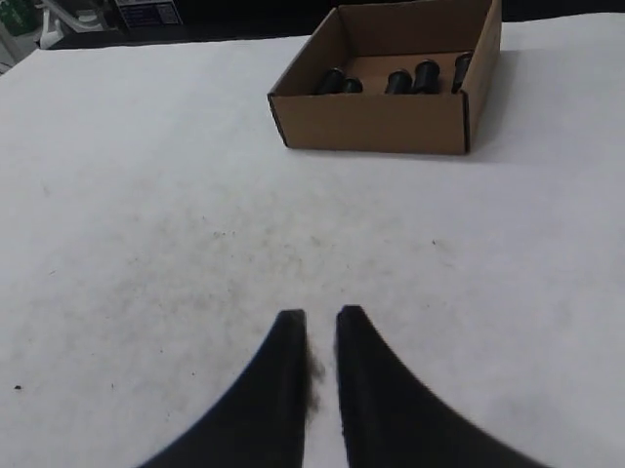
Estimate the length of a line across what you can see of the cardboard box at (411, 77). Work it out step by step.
Physical span ≈ 17.0 cm
Endpoints: (281, 77), (491, 77)
Span in pixels = 491 - 281 = 210 px
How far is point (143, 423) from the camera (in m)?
0.247
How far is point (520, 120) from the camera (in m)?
0.361
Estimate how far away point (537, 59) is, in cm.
41.9
